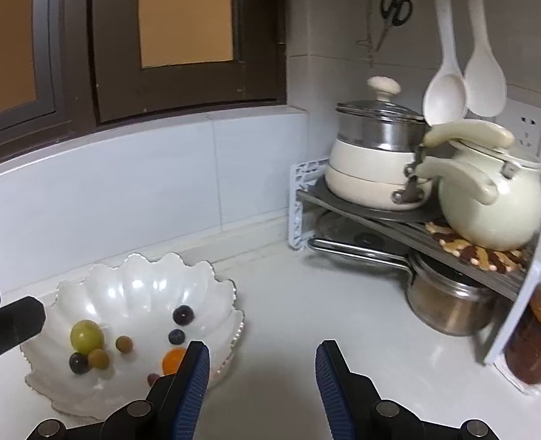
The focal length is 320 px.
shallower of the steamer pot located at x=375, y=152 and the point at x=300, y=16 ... the steamer pot located at x=375, y=152
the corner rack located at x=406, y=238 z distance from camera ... 37.9 centimetres
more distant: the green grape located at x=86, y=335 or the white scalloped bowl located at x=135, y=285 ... the white scalloped bowl
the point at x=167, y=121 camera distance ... 46.9 centimetres
